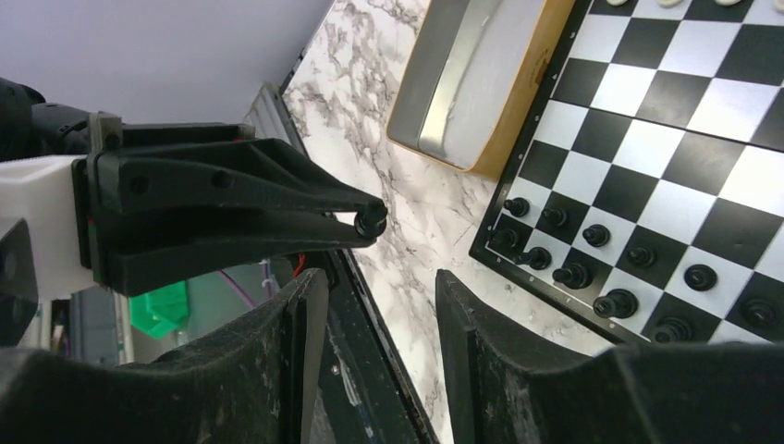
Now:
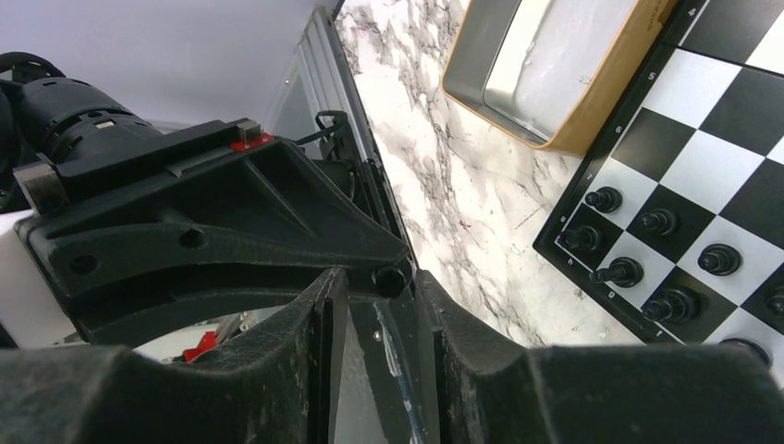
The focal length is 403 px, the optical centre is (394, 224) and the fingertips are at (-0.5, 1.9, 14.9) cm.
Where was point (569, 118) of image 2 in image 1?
[484, 150]
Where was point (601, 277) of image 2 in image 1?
[521, 262]
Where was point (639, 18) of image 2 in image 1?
[522, 80]
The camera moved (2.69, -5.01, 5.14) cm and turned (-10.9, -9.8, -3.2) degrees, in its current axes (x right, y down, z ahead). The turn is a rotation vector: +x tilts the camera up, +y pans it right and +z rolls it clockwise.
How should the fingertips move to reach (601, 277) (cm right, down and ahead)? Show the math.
Match in image 1: (521, 262)
Lens distortion: small
With the camera's turn undone = (521, 262) rotated by (10.9, 9.8, 3.2) degrees = (601, 194)
Parallax in y = 194 - 277 = -83 px
Pixels from centre = 194 - 224 = -30 px
Depth = (focal length * move down - pixels from centre * move ahead) / parallax = (403 * (-5.01) - (-30) * 5.14) / (-83) = (-2019.03 - (-154.2)) / (-83) = -1864.83 / (-83) = 22.5 cm
Right of the camera = (x - centre x) * depth / focal length = (601 - 394) * 22.5 / 403 = 11.6 cm
Down from the camera = (y - centre y) * depth / focal length = (277 - 224) * 22.5 / 403 = 3.0 cm
From the fingertips = (right, down, depth) - fingertips = (11.6, 3.0, 22.5) - (-0.5, 1.9, 14.9) = (12.1, 1.1, 7.6) cm
Between the fingers? no
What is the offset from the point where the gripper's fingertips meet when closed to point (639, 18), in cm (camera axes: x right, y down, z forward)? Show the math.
Match in image 1: (522, 80)
Lens distortion: small
With the camera's turn undone = (522, 80) rotated by (10.9, 9.8, 3.2) degrees = (632, -19)
Parallax in y = -19 - 18 = -37 px
Pixels from centre = -19 - 224 = -243 px
Depth = (focal length * move down - pixels from centre * move ahead) / parallax = (403 * (-5.01) - (-243) * 5.14) / (-37) = (-2019.03 - (-1249.02)) / (-37) = -770.01 / (-37) = 20.8 cm
Right of the camera: about 12.9 cm
Down from the camera: about -10.8 cm
From the fingertips = (right, down, depth) - fingertips = (12.9, -10.8, 20.8) - (-0.5, 1.9, 14.9) = (13.4, -12.7, 5.9) cm
Between the fingers? no
